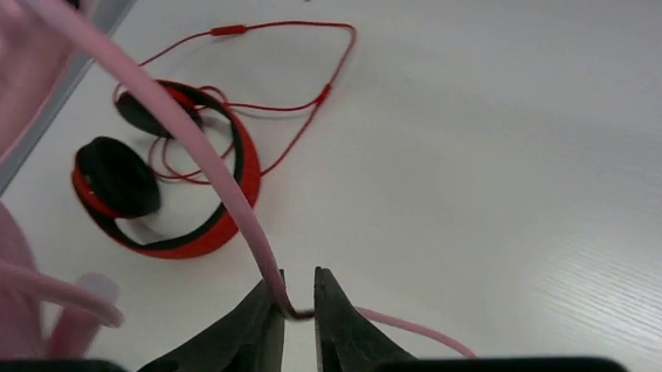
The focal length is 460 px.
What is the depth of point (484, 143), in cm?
37.8
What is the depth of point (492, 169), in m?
0.368
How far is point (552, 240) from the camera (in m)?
0.331
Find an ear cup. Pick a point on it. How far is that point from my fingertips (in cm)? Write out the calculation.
Where the fingertips would meet: pixel (299, 279), depth ~ 14.9 cm
Ear cup: pixel (115, 181), depth ~ 42.8 cm
Forward = object depth - fingertip depth = 42.8 - 14.9 = 27.9 cm
Right of the fingertips ~ -18.1 cm
Down from the fingertips ~ -5.5 cm
Distance = sqrt(forward**2 + right**2 + down**2) = sqrt(27.9**2 + (-18.1)**2 + (-5.5)**2) = 33.7 cm
